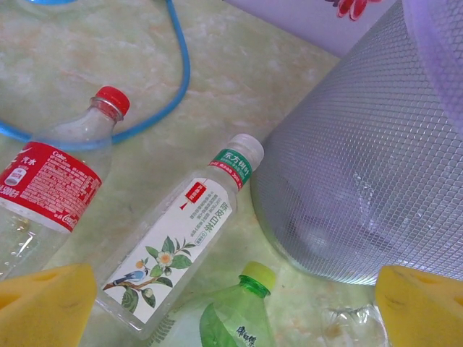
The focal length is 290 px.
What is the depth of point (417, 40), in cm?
15.1
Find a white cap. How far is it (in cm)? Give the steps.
Location: (247, 144)
Edge pixels: (234, 136), (261, 160)
Apparent span = √((261 - 234)² + (160 - 136)²) = 36 px
Actual span ≈ 3.8 cm
Distance = focal length · actual span / apparent span = 290 · 3.8 / 36 = 30.6 cm
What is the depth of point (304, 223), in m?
0.266
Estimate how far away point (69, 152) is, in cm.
20.8
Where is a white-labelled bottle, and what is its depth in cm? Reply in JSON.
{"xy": [142, 278], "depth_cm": 19.8}
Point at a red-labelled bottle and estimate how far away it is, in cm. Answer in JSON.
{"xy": [51, 182], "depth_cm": 19.6}
